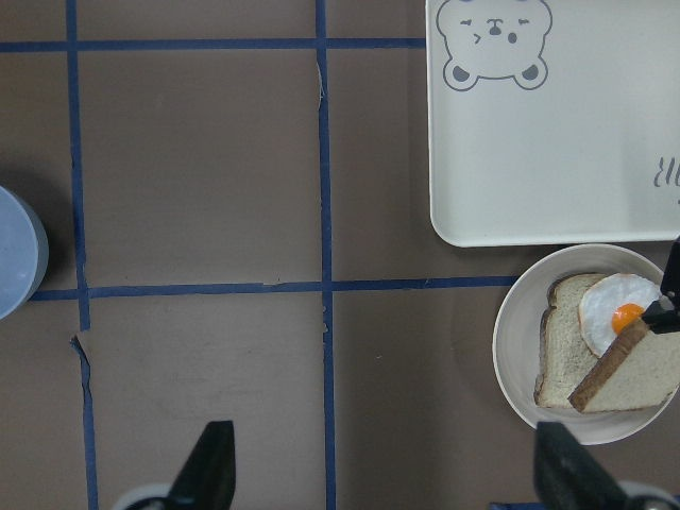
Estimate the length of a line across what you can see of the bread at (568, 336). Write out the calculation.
Physical size: about 13.1 cm
Edges: (562, 407), (575, 275)
Apparent size = sqrt((575 - 562)^2 + (407 - 275)^2) = 133 px
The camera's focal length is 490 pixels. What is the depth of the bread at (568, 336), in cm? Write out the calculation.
Distance from the camera = focal length * physical size / apparent size = 490 * 13.1 / 133 = 48.3 cm
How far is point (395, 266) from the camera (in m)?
0.496
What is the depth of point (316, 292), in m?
0.495
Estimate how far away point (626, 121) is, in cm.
49.8
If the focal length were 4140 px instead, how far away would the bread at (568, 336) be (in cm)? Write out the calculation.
Distance from the camera = focal length * physical size / apparent size = 4140 * 13.1 / 133 = 407.8 cm
